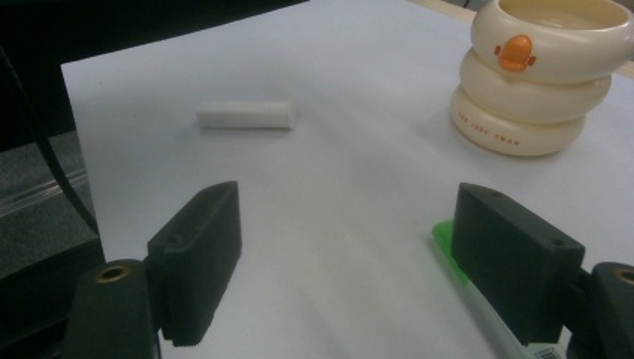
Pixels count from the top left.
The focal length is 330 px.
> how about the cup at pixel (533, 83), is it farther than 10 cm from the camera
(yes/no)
Yes.
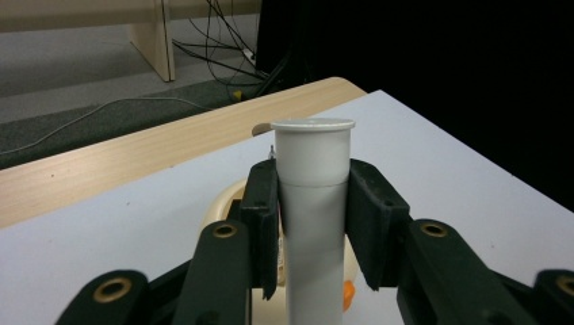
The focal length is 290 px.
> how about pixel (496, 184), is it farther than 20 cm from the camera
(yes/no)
Yes.
